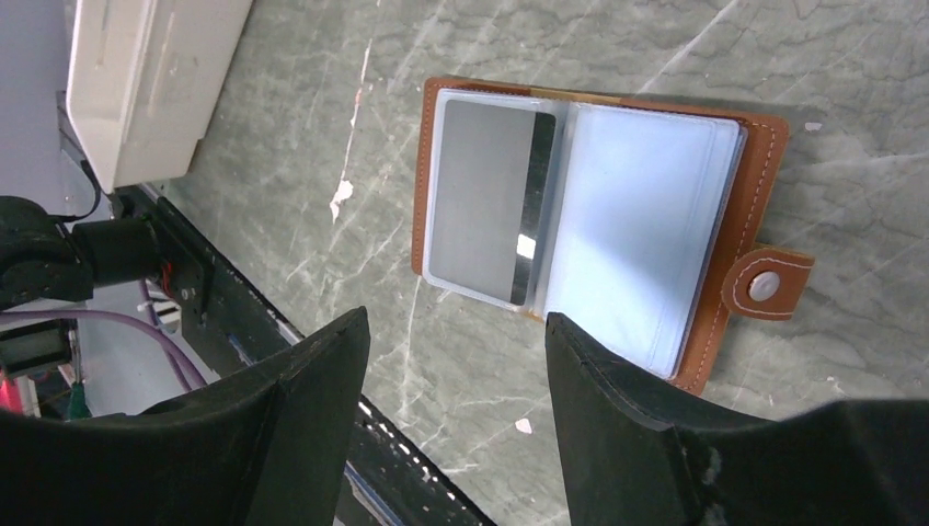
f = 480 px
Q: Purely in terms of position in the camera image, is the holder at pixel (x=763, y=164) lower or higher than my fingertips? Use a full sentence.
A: In the camera image, the holder at pixel (x=763, y=164) appears higher than the fingertips.
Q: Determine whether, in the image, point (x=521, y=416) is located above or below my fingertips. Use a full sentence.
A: In the image, point (x=521, y=416) is below the fingertips.
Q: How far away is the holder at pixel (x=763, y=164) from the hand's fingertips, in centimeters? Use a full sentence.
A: From the end effector fingertips to the holder at pixel (x=763, y=164) it is 11.0 cm.
